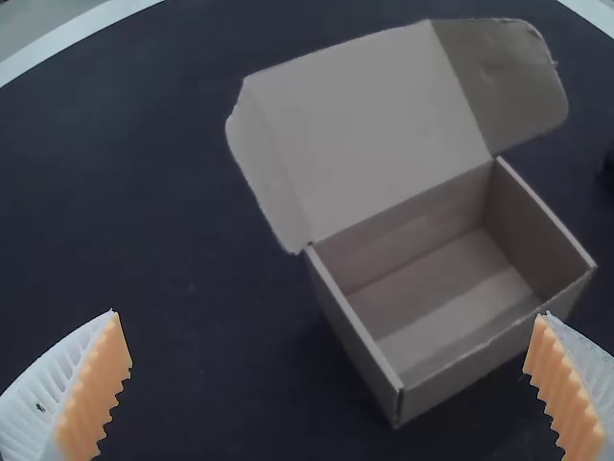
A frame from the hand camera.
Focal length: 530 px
Which one is closer to the lens, the spot at pixel (78, 381) or the spot at pixel (387, 160), in this image?
the spot at pixel (78, 381)
From the camera, how far is the spot at pixel (214, 39)?
about 70.2 centimeters
Please tell me the depth of the spot at pixel (31, 229) as seen from the camera.
about 52.4 centimeters
